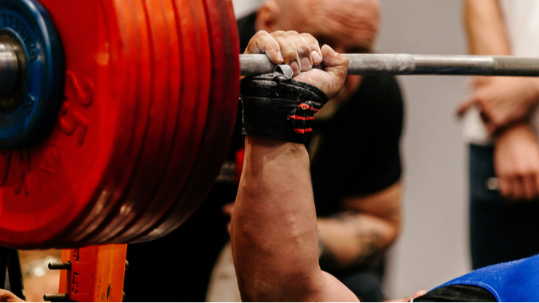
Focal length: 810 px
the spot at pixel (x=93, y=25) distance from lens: 808 mm
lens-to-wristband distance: 921 mm
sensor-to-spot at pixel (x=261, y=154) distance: 938 mm
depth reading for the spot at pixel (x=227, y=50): 841 mm
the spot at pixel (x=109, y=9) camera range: 797 mm
